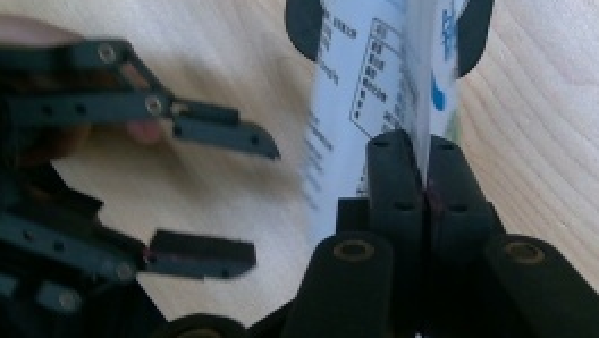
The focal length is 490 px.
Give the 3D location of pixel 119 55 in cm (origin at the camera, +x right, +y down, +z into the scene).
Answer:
(-5.9, -3.8, 17.3)

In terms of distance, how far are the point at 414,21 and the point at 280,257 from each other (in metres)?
0.184

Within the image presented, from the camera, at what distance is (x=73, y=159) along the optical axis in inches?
11.31

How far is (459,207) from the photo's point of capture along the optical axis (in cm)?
7.9

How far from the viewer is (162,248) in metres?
0.196

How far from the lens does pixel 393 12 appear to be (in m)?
0.127

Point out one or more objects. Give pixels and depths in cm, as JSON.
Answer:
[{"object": "pouch", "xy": [389, 55], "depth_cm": 13.1}]

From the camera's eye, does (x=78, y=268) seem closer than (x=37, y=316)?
Yes

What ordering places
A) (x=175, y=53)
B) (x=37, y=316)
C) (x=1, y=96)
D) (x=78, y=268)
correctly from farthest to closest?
1. (x=37, y=316)
2. (x=175, y=53)
3. (x=78, y=268)
4. (x=1, y=96)

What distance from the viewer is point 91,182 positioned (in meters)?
0.288

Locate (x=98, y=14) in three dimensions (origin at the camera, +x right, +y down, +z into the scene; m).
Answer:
(-0.105, -0.082, 0.275)

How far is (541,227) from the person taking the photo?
24.7 cm

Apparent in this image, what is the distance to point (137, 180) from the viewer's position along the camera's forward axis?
0.927 ft

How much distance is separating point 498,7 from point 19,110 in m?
0.211

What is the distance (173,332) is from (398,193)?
0.138ft

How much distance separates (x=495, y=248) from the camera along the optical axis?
0.238 ft

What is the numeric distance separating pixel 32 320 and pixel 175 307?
0.112 metres

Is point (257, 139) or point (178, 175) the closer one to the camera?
point (257, 139)
